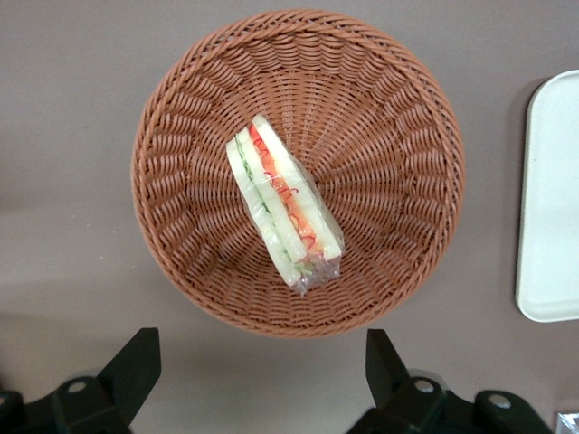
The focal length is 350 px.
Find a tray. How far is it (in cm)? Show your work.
Position in the image: (547, 199)
Edges: (546, 80), (546, 322)
Apparent span = 322 - 80 = 242 px
Real span: about 26.1 cm
Distance = focal length * real span / apparent span = 350 * 26.1 / 242 = 37.7 cm
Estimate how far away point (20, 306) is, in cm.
40.5
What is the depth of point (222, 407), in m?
0.446
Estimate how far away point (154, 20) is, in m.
0.318
